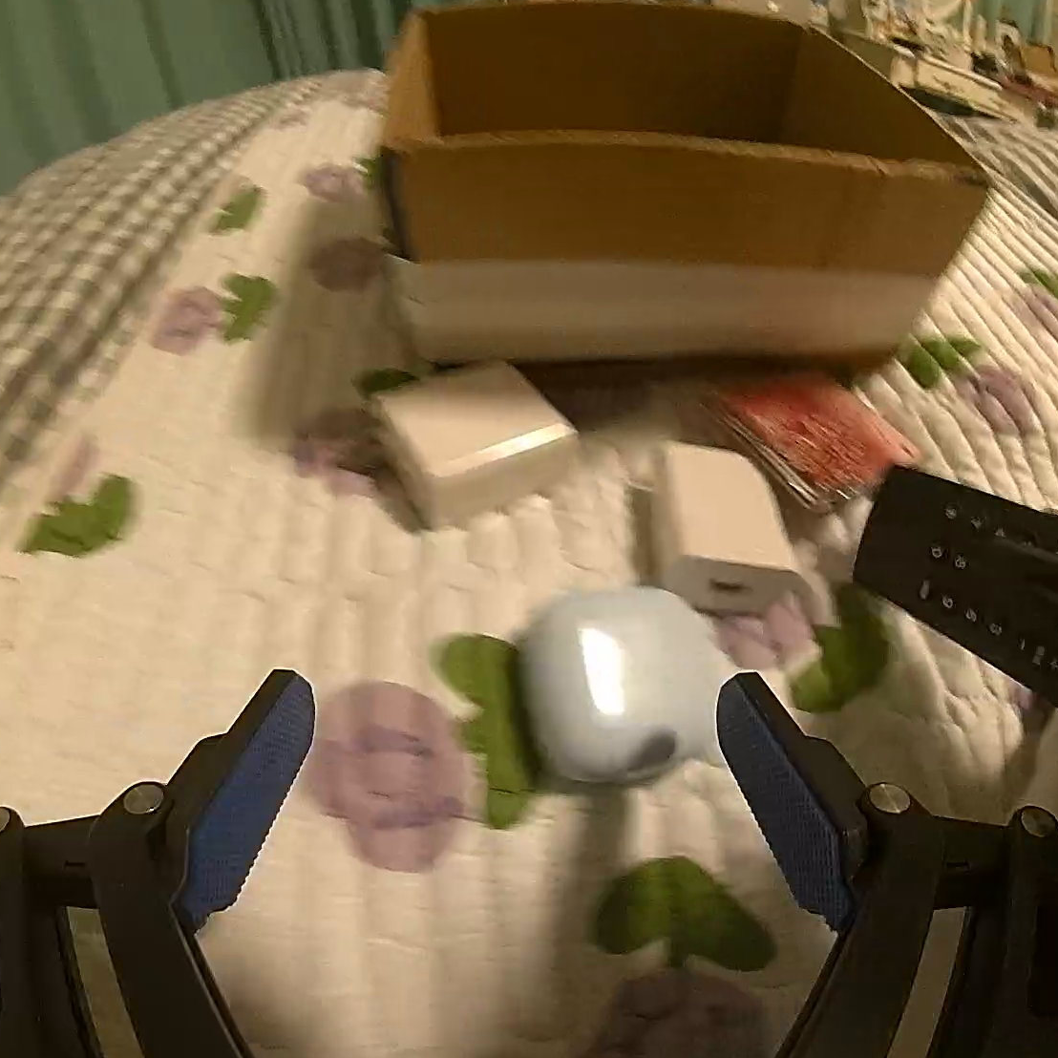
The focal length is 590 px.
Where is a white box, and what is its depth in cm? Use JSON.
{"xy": [469, 438], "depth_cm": 17.9}
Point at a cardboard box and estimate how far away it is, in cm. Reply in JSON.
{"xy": [607, 179], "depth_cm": 13.9}
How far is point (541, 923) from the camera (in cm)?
11.1
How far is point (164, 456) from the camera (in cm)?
17.6
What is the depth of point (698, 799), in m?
0.13
